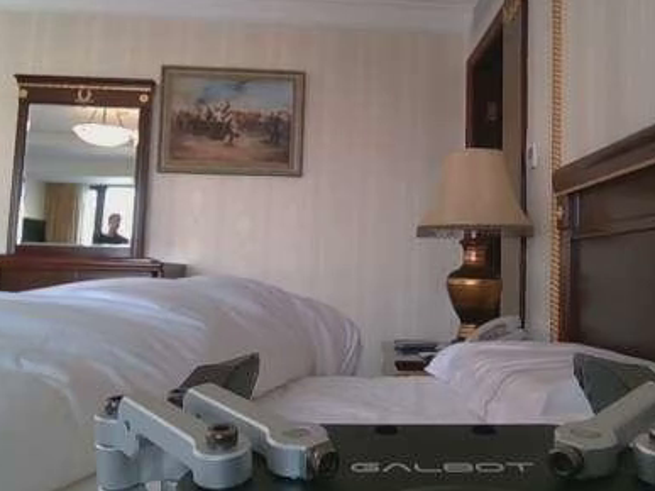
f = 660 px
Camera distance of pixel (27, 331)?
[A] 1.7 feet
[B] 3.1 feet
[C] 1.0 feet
B
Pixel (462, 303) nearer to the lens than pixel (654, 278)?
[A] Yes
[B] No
B
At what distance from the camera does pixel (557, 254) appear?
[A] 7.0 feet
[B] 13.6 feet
A
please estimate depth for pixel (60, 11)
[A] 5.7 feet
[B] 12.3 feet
B
